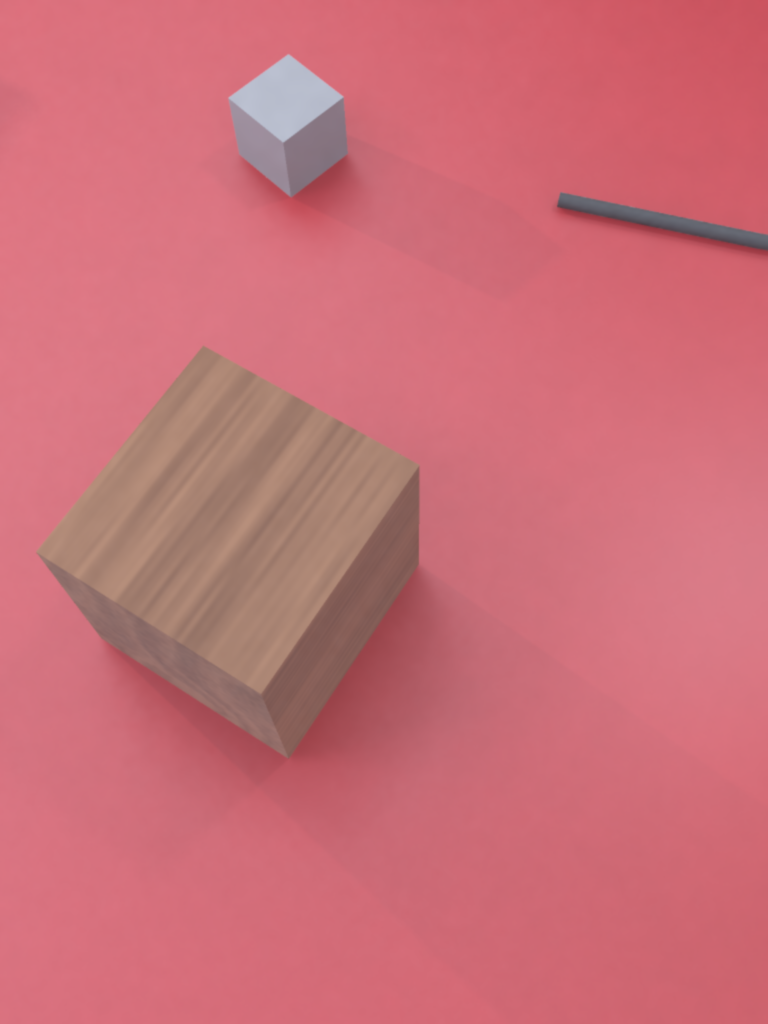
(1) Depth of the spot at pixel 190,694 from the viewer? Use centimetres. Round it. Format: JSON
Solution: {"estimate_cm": 29}
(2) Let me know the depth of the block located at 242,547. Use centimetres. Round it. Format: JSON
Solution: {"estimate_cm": 25}
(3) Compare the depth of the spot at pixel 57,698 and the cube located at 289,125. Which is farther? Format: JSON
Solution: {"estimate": "cube located at 289,125"}
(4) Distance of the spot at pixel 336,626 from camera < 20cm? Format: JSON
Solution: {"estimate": false}
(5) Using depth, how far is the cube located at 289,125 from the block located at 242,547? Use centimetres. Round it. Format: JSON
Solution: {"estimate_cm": 15}
